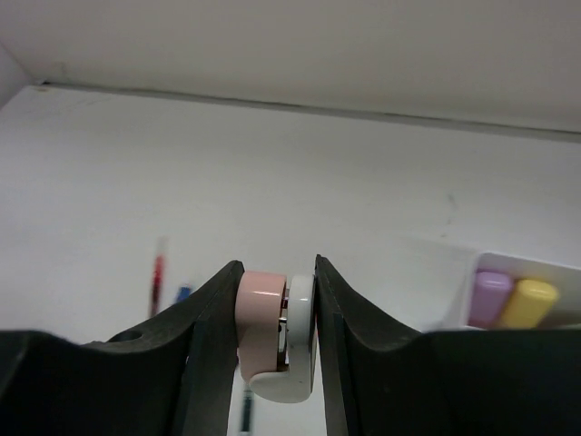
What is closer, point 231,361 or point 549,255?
point 231,361

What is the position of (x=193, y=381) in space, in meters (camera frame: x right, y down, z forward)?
(-0.020, 0.033, 0.073)

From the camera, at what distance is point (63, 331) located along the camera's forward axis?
1.332 feet

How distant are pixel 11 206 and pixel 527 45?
28.36 inches

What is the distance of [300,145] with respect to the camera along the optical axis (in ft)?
1.664

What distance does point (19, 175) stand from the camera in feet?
1.870

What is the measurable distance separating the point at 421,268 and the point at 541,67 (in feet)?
0.897

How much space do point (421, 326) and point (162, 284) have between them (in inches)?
11.31

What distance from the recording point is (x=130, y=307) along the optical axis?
1.344 ft

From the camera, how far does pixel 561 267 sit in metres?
0.227

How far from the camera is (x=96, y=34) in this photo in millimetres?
592

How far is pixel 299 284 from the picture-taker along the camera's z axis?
12.6cm

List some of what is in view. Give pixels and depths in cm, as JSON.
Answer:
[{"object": "purple stick", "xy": [492, 294], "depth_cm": 24.6}, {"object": "organizer", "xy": [481, 265], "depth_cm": 24.5}, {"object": "yellow stick", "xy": [531, 301], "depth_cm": 23.7}, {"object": "pink stick", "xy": [261, 313], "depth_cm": 11.9}]

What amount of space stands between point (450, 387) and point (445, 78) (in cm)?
50.4

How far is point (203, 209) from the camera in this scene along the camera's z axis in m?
0.472

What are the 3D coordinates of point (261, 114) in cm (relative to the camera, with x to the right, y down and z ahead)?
(-4.7, -16.4, 55.8)

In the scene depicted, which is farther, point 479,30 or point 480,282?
point 479,30

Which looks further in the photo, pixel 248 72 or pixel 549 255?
pixel 248 72
